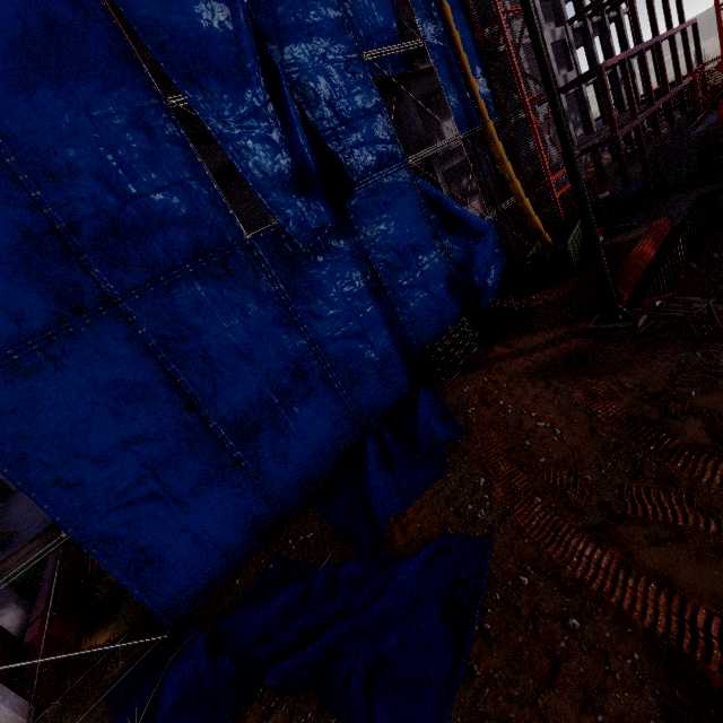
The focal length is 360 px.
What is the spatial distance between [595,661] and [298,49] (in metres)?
17.3

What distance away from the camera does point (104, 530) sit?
29.4ft

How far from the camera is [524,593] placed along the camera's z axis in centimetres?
645

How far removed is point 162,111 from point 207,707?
14233 mm

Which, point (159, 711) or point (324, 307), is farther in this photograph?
point (324, 307)

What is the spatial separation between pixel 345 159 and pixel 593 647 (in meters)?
14.6

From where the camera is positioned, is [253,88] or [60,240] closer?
[60,240]

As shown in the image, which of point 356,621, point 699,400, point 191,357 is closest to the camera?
point 356,621

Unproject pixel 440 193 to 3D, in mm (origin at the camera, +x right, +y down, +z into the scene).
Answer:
(3361, -7182, 15477)

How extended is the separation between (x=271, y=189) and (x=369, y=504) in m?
9.80

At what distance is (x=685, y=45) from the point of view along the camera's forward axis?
102ft

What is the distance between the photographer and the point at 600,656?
211 inches

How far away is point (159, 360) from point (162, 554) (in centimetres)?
516

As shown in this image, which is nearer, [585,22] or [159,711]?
[159,711]

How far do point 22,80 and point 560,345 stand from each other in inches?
646

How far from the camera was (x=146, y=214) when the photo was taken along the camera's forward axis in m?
9.54

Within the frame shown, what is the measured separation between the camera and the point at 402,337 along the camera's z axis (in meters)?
14.7

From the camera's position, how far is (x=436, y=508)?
29.8 feet

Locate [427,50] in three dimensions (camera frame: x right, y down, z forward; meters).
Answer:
(2.88, -13.57, 15.77)

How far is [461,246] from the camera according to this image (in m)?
16.7

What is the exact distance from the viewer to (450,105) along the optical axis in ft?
54.1

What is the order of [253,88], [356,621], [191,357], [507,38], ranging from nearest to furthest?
1. [356,621]
2. [191,357]
3. [253,88]
4. [507,38]

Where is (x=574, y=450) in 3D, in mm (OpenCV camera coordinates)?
(5053, 2104, 8578)
